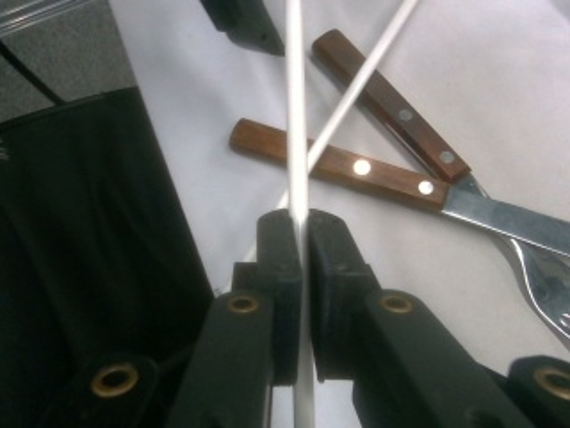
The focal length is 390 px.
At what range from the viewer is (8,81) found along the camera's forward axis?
978 mm

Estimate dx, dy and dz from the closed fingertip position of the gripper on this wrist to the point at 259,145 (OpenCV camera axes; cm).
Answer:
(-1.4, -3.8, 6.2)

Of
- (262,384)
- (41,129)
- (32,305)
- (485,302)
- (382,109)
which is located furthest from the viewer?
(41,129)

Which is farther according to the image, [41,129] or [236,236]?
[41,129]

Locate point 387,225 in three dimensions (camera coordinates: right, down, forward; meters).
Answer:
(0.044, 0.005, 0.171)

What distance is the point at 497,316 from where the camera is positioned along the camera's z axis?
0.520 ft

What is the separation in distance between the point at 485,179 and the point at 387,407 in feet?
0.492

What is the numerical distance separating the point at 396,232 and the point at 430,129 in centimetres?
4.9

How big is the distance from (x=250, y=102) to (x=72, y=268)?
143mm

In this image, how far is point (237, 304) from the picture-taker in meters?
0.067

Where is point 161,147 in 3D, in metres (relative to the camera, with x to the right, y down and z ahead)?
(-0.061, -0.033, 0.187)

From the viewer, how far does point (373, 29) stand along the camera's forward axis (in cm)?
20.9

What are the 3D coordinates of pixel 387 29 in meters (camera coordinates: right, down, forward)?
(0.051, -0.092, 0.195)

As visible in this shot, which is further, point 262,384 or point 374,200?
point 374,200

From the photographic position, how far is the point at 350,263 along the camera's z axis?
7.5cm

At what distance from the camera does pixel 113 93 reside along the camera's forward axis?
32.4 centimetres

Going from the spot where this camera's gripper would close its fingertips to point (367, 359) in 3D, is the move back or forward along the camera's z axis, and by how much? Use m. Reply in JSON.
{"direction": "back", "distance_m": 0.049}

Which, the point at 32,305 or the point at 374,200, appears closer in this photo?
the point at 374,200

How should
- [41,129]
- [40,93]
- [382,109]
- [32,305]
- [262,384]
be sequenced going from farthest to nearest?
1. [40,93]
2. [41,129]
3. [32,305]
4. [382,109]
5. [262,384]

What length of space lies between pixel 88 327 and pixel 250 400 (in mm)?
194

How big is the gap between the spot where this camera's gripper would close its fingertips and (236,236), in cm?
6.3

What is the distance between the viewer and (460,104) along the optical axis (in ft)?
0.631

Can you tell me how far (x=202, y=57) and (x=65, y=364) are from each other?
17.7cm

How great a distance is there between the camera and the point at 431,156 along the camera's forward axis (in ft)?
0.564

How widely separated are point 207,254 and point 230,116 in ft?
0.231

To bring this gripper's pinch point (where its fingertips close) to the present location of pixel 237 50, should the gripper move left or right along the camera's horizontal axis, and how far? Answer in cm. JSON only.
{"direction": "left", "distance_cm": 2.8}

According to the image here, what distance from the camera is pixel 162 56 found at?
205 millimetres
